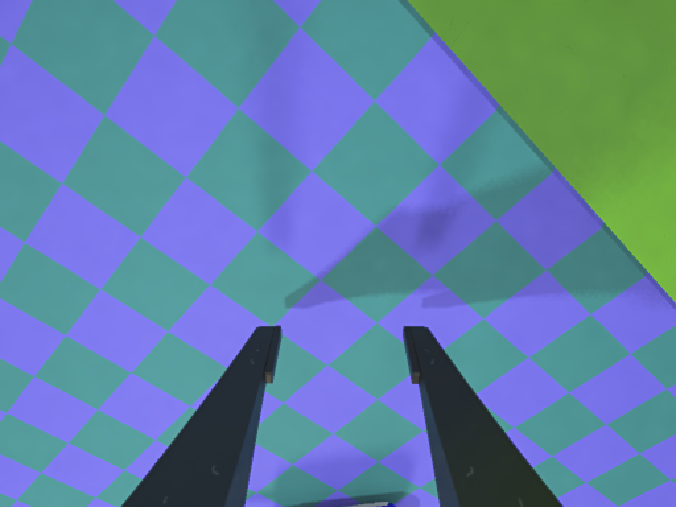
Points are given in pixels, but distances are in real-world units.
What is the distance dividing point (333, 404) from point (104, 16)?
0.162 m

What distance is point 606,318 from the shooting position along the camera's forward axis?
0.544ft

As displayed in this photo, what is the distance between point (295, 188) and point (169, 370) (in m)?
0.098

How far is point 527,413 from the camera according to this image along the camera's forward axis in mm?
190

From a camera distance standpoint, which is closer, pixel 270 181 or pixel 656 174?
pixel 270 181

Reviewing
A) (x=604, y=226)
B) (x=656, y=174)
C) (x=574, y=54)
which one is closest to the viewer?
(x=604, y=226)

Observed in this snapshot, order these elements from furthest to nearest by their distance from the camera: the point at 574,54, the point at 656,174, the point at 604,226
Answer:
the point at 656,174, the point at 574,54, the point at 604,226

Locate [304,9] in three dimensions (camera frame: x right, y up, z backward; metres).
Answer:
(-0.009, 0.067, -0.117)

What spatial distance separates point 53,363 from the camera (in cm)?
17.6

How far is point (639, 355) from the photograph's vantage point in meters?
0.174

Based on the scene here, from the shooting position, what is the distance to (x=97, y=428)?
0.638 ft

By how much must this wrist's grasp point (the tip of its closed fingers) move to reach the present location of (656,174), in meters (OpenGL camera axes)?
(0.593, 0.174, -0.638)

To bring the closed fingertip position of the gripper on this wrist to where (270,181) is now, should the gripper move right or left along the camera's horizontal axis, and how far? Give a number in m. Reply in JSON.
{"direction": "left", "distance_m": 0.024}

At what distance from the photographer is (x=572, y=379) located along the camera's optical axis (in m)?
0.180

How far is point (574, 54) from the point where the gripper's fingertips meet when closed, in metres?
0.756

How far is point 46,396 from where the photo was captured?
0.607 ft

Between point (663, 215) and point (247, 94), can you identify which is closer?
point (247, 94)

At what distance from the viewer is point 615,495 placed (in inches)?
8.54

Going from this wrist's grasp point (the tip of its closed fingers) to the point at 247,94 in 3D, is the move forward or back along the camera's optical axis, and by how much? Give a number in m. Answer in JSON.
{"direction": "back", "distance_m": 0.025}

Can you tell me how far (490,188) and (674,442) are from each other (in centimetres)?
16.4

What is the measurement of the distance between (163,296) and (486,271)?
122 mm

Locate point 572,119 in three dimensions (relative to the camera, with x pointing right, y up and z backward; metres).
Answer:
(0.411, 0.235, -0.744)

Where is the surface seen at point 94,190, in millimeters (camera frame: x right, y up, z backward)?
(-81, 21, -142)

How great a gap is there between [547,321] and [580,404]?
0.052 meters

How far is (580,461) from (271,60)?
8.78 inches

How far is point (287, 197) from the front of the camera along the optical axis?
0.143 meters
